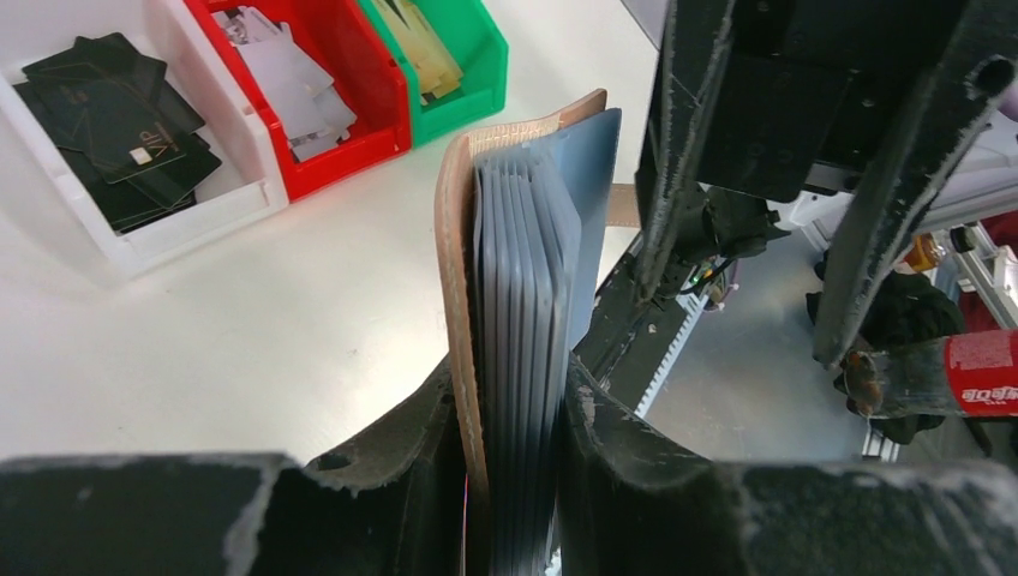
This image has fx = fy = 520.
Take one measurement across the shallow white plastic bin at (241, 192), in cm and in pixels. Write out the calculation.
Physical span ~ 12.4 cm
Edge pixels: (45, 169), (216, 55)
Span in the image = sqrt((216 - 45)**2 + (169 - 55)**2) = 206 px
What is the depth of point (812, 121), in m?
0.17
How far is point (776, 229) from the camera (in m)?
0.54
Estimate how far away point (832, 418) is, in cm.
76.3
